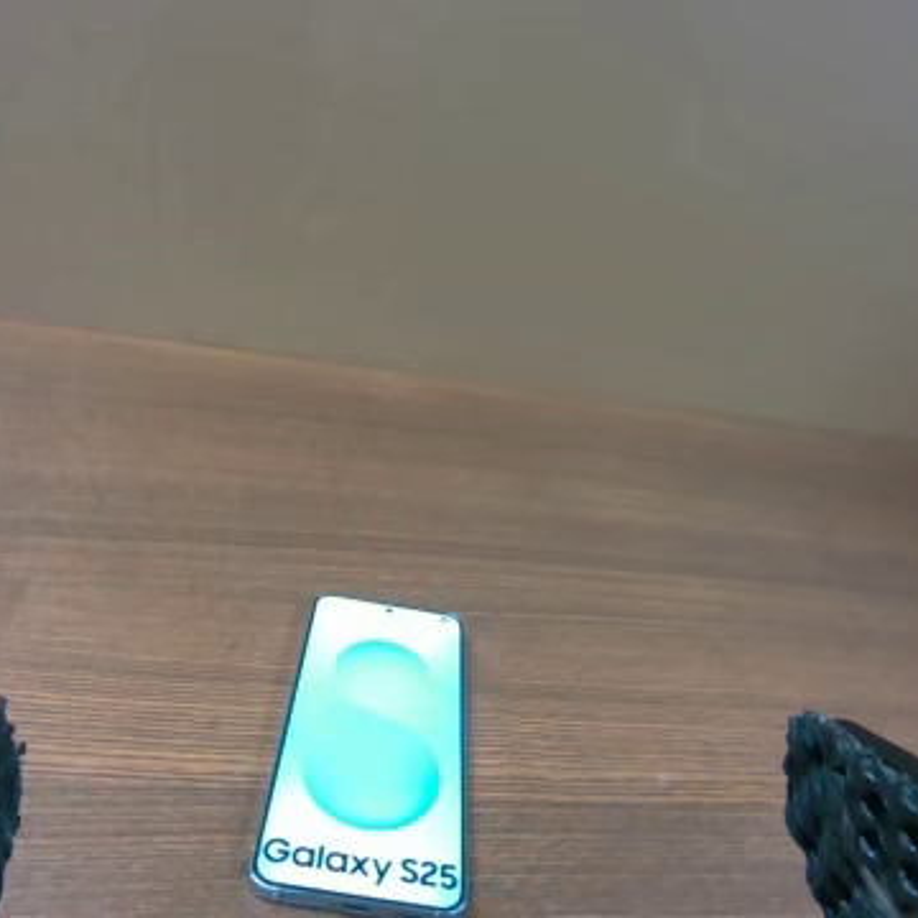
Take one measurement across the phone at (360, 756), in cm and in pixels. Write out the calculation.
Physical size ≈ 6.9 cm
Endpoints: (281, 745), (465, 772)
Size in the image = sqrt((465 - 281)^2 + (772 - 745)^2) = 186 px
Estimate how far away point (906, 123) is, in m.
0.591
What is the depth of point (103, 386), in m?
0.522
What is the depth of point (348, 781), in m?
0.295
